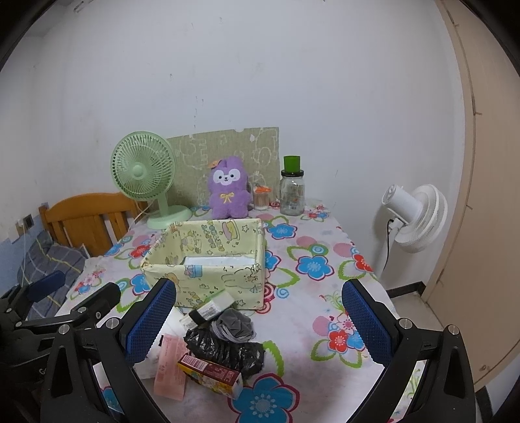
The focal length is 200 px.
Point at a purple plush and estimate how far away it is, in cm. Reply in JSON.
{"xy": [230, 197], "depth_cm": 62.2}
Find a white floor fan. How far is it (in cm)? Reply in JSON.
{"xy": [421, 212], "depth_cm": 56.0}
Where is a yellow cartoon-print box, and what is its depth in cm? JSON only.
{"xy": [203, 256], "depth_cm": 43.2}
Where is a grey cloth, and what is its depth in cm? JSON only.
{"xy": [233, 326], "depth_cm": 23.3}
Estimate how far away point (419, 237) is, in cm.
53.3
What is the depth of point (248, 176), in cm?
72.9
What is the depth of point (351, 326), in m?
0.26
